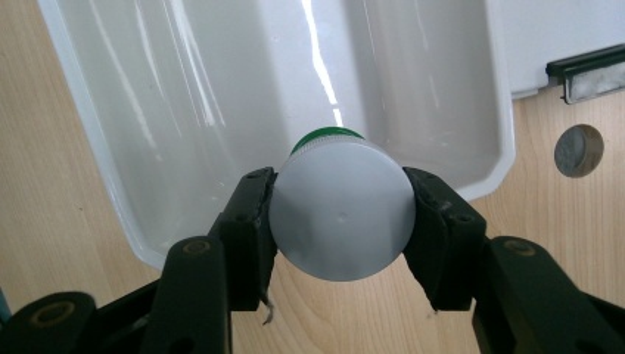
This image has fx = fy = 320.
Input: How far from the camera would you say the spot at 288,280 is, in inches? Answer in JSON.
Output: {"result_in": 11.1}
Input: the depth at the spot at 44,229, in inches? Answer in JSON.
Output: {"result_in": 9.9}
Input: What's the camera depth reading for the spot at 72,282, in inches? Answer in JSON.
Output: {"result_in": 10.2}
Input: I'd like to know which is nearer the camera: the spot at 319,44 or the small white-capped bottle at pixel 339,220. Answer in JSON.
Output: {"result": "small white-capped bottle at pixel 339,220"}
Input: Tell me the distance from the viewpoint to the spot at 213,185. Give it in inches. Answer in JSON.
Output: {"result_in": 10.1}
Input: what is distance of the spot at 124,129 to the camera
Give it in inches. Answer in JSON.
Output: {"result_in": 5.9}
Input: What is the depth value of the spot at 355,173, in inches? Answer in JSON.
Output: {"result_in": 3.4}
